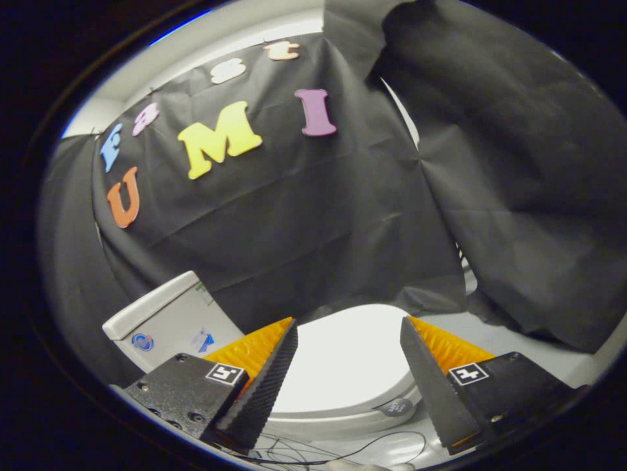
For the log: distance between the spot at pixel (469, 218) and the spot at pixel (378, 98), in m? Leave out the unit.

0.739

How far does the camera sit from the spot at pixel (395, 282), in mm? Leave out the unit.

1023

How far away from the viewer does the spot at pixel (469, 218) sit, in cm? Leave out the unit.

57.5

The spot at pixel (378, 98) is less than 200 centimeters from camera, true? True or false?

true

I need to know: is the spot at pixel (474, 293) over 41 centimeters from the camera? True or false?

true

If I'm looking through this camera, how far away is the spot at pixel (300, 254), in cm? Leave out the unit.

104.2

